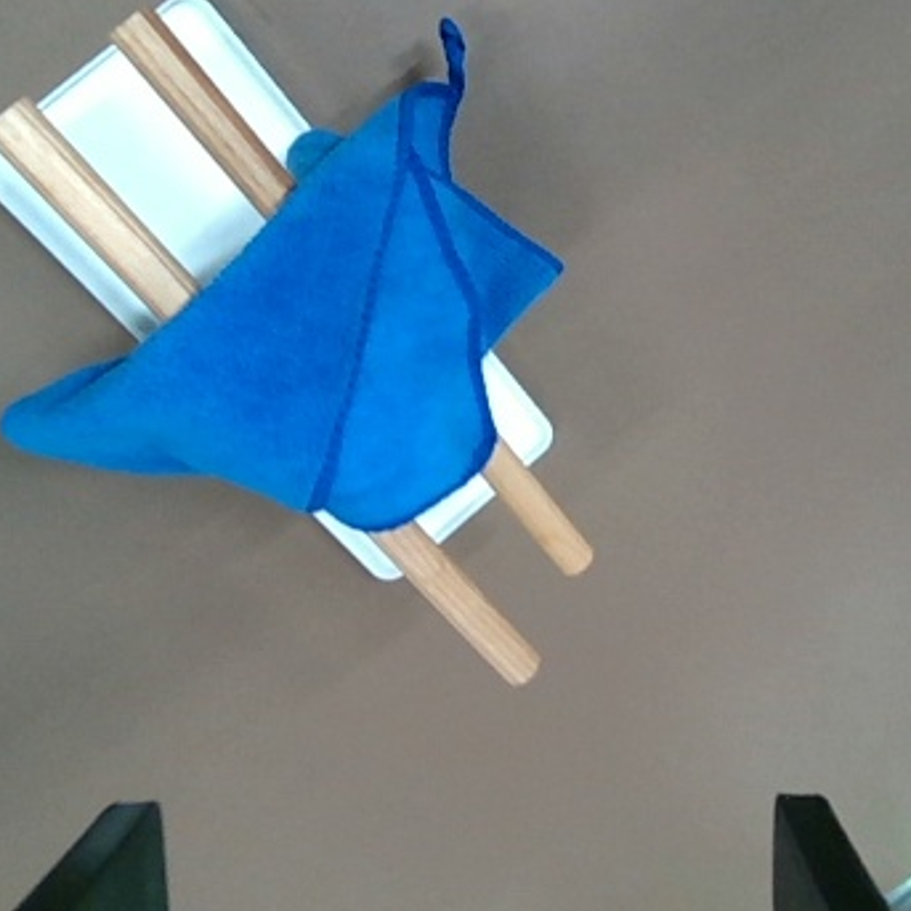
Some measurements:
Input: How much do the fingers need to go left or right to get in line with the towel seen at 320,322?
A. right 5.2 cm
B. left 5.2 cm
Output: B
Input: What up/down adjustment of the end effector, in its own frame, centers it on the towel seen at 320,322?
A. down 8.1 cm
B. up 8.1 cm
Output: B
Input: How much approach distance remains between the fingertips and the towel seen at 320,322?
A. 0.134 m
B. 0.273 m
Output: A
